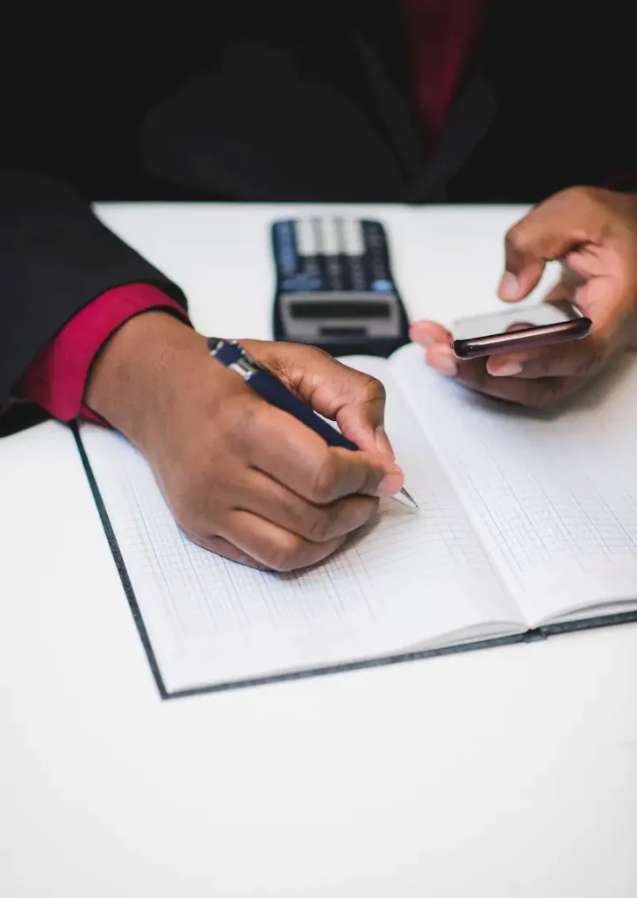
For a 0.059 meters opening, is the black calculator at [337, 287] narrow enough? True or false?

False

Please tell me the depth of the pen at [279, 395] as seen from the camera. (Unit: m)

Roughly 0.597 meters

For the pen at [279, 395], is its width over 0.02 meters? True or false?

False

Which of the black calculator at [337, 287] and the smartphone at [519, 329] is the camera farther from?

The black calculator

